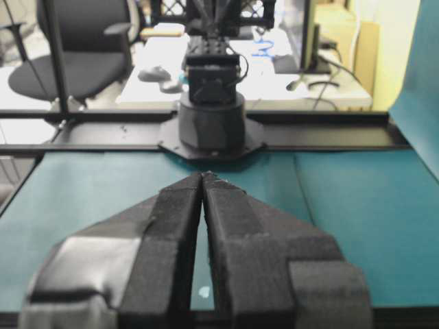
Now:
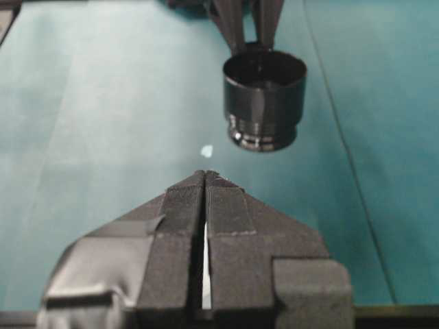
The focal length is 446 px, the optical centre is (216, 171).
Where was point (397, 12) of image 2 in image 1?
[380, 174]
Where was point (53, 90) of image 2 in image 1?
[66, 230]
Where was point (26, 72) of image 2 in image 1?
[43, 213]
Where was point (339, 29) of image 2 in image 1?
[329, 186]
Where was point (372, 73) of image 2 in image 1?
[360, 226]
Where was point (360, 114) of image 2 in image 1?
[352, 262]
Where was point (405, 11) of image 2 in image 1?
[387, 174]
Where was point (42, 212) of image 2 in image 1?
out of view
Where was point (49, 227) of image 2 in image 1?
out of view
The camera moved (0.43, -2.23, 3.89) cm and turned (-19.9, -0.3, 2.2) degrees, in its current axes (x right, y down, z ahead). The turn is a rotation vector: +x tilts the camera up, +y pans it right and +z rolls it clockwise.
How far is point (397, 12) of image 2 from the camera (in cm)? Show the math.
In image 1: (380, 174)
Lens distortion: small
Without the rotation = (380, 174) rotated by (19.9, 0.3, -2.2) degrees = (390, 6)
Disparity in x = 390 − 397 = -7 px, too small to triangulate
Depth by eye ≈ 67.6 cm
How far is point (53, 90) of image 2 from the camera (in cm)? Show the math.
In image 1: (66, 230)
Lens distortion: small
Without the rotation = (66, 230) rotated by (19.9, 0.3, -2.2) degrees = (66, 79)
Disparity in x = 66 − 53 = 13 px
Pixels from centre = 66 − 216 = -150 px
Depth = (focal length × move right − pixels from centre × move ahead) / disparity = (446 × 0.43 − (-150) × 3.89) / 13 = (191.78 − (-583.5)) / 13 = 775.28 / 13 = 59.6 cm
